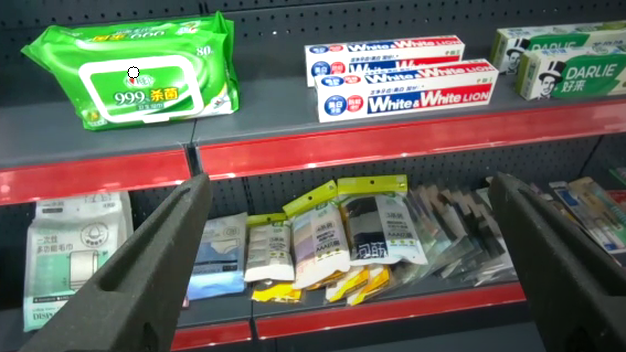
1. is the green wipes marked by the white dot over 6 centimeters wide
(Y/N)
Y
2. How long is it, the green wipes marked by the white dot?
~18.5 centimeters
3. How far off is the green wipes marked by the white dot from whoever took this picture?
~38.9 centimeters
